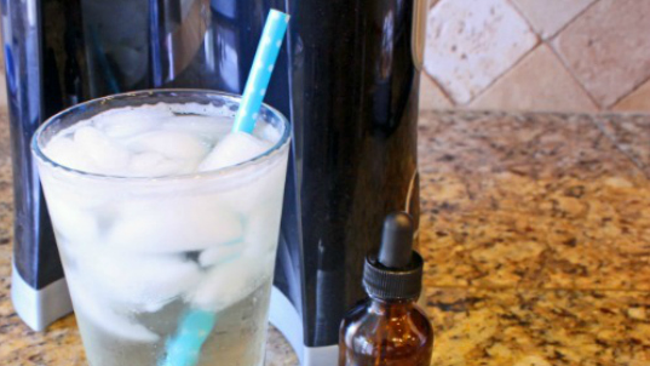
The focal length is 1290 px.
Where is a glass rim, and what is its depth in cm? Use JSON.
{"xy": [162, 178], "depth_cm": 37.6}
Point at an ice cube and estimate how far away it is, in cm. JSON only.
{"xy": [174, 226], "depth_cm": 38.5}
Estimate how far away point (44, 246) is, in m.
0.520
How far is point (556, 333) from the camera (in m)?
0.526
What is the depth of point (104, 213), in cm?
38.6
